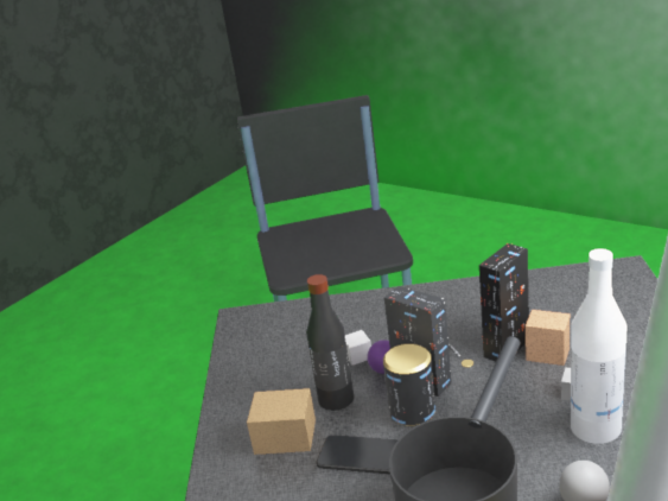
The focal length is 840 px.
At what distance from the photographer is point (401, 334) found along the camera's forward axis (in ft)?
4.45

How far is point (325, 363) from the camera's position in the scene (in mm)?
1331

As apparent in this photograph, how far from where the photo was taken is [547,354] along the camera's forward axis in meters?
1.39

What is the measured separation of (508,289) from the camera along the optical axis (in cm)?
136.6

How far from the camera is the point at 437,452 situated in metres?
1.20

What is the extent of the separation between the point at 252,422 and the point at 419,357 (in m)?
0.27

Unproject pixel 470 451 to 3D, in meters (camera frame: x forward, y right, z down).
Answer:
(1.196, 0.196, 0.289)

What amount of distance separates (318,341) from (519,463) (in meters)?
0.35

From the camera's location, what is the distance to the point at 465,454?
3.940 ft

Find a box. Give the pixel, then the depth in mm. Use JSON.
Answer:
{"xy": [281, 422], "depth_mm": 1274}

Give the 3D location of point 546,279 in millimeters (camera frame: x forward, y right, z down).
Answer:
(1638, 420, 58)

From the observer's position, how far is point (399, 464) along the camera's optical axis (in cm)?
115.7

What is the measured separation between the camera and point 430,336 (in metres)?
1.31

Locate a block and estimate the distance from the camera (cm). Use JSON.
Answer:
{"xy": [357, 347], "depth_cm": 146.3}
